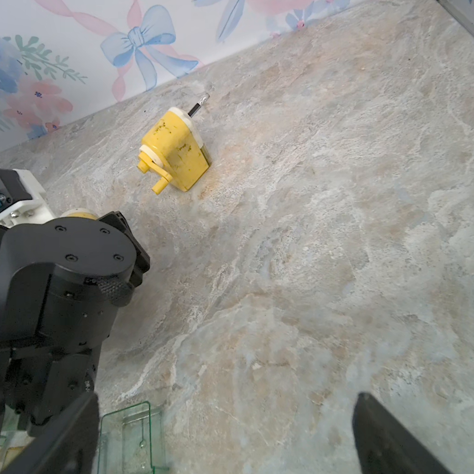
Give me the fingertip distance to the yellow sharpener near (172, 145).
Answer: The fingertips are 32.7 cm from the yellow sharpener near (172, 145).
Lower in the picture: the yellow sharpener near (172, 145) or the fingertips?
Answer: In the picture, the fingertips appear lower than the yellow sharpener near (172, 145).
